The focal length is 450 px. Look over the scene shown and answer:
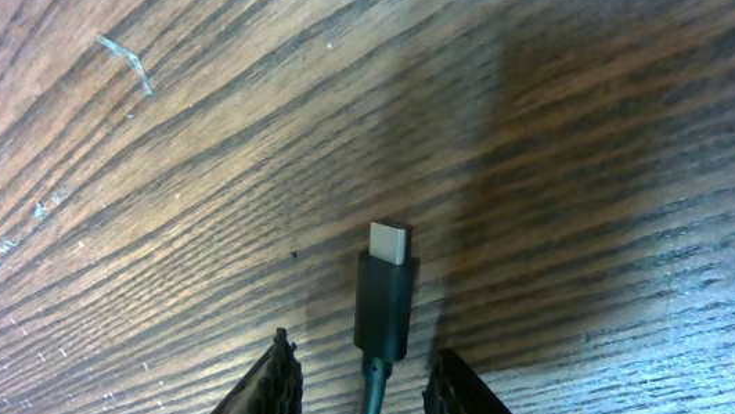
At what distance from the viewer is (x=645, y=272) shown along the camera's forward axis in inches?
3.05

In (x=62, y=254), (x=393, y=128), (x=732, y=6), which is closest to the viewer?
(x=732, y=6)

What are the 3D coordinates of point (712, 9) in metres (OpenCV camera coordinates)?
(0.049, -0.028, 0.062)

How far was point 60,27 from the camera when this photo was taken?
101 mm

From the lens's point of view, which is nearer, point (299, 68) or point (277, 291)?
point (299, 68)

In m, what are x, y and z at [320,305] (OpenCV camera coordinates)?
(-0.011, 0.023, 0.104)

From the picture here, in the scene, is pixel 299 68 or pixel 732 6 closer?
pixel 732 6

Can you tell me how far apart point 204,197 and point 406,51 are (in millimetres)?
57

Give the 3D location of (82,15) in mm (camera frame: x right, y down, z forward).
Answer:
(-62, -42, 98)

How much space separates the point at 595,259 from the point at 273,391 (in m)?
0.06

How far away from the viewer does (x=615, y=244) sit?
0.08 m

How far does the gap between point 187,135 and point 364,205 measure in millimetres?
43

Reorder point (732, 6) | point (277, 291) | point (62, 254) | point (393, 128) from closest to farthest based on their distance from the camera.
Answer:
point (732, 6), point (393, 128), point (277, 291), point (62, 254)

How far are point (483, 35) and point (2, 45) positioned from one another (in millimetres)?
113

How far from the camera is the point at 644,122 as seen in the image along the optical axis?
0.07 m

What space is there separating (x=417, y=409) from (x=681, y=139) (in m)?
0.08

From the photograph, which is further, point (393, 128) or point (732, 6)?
point (393, 128)

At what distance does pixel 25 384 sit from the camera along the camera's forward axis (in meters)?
0.16

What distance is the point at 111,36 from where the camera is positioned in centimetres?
9.7

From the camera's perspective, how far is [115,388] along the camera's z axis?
0.14 meters

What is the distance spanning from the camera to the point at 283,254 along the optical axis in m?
0.10

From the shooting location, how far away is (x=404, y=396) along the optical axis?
0.346ft

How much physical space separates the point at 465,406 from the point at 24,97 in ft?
0.41
